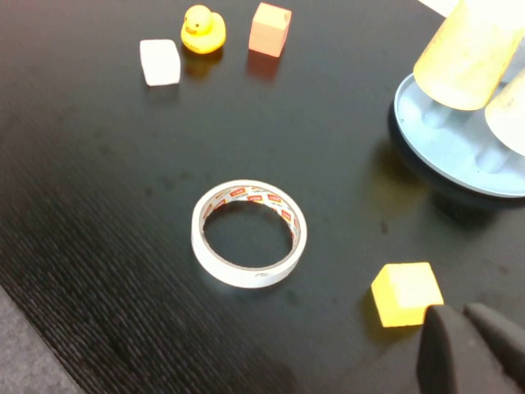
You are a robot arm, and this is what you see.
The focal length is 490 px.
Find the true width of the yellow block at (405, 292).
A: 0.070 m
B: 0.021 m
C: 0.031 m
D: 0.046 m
D

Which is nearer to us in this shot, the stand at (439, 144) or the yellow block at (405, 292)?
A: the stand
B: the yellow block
B

